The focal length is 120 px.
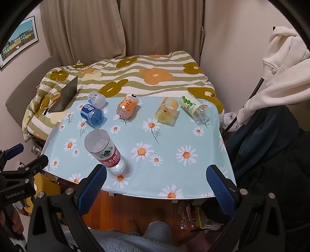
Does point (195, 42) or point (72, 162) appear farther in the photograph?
point (195, 42)

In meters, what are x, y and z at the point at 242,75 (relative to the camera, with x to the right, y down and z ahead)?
(0.606, -0.393, 0.592)

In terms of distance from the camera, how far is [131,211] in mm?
821

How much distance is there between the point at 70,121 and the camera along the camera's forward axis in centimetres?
44.3

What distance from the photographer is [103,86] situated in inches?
36.37

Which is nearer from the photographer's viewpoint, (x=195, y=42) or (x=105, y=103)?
(x=105, y=103)

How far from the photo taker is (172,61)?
114.8 centimetres

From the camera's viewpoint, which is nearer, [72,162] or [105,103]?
[72,162]

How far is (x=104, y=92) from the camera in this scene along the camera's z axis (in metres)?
0.85

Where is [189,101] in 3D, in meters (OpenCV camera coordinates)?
(0.121, -0.107, 0.401)

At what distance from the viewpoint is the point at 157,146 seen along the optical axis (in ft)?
1.20

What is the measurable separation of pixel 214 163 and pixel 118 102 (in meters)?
0.44

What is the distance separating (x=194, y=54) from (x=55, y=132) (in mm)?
1673

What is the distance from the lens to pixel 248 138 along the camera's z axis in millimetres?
263

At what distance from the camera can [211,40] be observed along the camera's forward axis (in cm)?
88.0

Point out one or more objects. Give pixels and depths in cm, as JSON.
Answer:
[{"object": "light blue daisy cloth", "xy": [174, 136], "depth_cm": 38.4}]

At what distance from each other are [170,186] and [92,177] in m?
0.25

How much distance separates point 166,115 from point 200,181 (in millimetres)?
227
